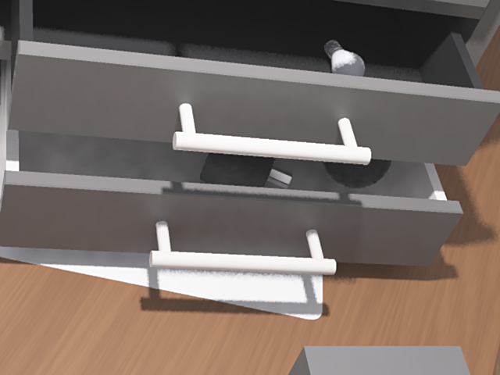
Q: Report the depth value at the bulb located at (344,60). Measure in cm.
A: About 74.0 cm from the camera.
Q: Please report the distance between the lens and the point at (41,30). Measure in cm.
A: Roughly 70.6 cm.
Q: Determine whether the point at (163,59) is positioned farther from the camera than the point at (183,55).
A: no
